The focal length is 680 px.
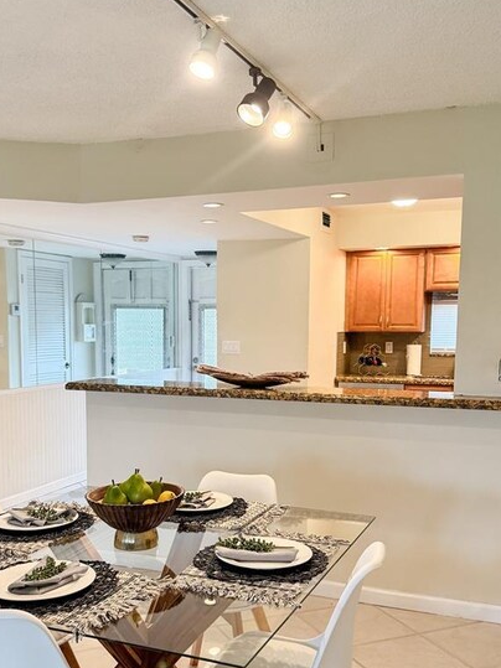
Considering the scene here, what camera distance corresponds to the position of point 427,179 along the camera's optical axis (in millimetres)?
3441

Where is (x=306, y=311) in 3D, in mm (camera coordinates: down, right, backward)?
(-167, 440, -5388)

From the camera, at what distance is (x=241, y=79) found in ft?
9.58

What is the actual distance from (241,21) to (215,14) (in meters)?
0.10

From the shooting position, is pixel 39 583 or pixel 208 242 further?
pixel 208 242

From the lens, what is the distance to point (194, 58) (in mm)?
2259

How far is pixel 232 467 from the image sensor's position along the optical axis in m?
3.78

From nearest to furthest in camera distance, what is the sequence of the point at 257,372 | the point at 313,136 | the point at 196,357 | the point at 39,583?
the point at 39,583 < the point at 313,136 < the point at 257,372 < the point at 196,357

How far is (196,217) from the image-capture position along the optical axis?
452 centimetres

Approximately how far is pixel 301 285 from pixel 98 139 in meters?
2.12

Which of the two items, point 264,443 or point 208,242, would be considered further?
point 208,242

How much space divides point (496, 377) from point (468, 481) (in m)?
0.53

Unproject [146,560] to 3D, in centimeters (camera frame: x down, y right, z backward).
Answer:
(69, -32, -201)

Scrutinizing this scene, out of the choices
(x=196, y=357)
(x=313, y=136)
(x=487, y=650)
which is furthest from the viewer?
(x=196, y=357)

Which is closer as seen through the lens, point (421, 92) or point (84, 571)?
point (84, 571)

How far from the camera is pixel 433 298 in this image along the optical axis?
6.24 m

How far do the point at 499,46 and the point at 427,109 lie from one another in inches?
28.9

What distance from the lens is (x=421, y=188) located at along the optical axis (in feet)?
12.0

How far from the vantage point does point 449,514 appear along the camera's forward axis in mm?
3341

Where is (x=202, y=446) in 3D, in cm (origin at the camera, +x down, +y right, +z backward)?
(65, -28, -386)

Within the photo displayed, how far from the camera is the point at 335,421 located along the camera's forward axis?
11.6ft

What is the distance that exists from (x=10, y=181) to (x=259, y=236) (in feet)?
6.78

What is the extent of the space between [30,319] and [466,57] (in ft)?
13.3
